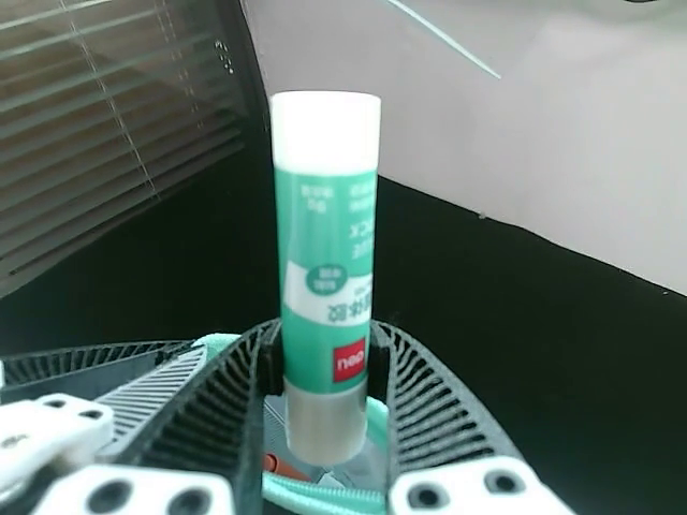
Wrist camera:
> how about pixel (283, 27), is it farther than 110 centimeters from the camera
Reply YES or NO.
NO
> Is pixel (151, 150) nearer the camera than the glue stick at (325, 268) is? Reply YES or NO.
NO
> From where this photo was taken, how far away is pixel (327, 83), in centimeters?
about 58.4 centimeters
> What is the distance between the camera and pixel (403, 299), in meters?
about 0.528 meters
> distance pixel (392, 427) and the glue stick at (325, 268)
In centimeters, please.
about 3.6 centimeters
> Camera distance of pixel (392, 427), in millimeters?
about 93 millimeters
